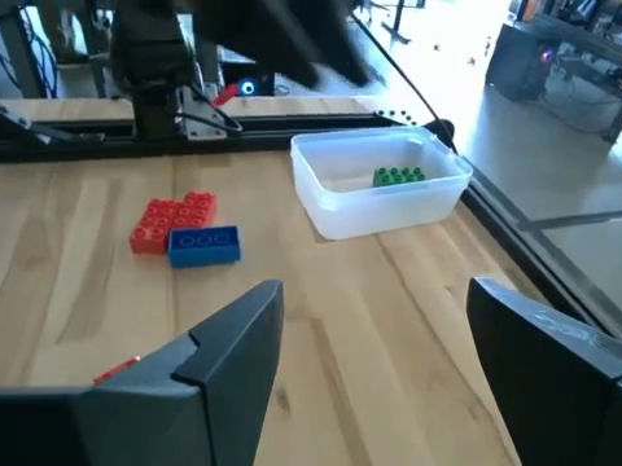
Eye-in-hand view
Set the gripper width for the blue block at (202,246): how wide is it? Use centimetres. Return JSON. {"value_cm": 3.6}
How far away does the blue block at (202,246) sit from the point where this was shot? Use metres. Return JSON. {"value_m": 0.392}
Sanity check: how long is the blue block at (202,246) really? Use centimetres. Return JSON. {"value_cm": 6.5}
